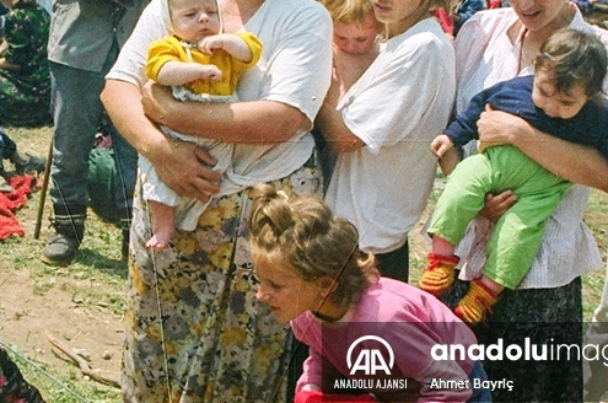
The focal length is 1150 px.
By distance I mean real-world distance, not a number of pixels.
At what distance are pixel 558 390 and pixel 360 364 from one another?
734mm

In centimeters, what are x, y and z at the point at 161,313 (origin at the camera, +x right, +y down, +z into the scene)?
(-36, 28, 288)

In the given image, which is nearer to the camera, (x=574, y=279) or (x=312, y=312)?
(x=312, y=312)

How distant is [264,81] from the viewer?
2.68 meters

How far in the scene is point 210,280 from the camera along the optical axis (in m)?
2.82

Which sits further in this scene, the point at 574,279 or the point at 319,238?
the point at 574,279

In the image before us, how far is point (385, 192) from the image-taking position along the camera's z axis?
2798 mm

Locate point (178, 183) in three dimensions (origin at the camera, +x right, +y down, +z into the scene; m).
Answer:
(-0.29, -0.04, 2.69)

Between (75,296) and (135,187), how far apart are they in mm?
331

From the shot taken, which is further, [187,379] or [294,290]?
[187,379]

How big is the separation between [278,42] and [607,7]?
1096cm

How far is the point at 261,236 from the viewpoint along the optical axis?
7.68 feet

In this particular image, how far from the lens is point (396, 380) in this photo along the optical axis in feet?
7.86

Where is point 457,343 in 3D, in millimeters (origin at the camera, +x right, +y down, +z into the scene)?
(326, 303, 2480)

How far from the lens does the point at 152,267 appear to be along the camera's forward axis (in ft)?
9.36

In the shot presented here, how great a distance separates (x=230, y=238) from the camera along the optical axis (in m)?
2.79

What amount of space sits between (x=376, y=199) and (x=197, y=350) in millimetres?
590

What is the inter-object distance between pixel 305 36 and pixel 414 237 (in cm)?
266

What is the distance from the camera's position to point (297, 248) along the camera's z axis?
7.58ft

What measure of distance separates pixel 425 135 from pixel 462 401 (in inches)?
27.5

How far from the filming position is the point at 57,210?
2594mm
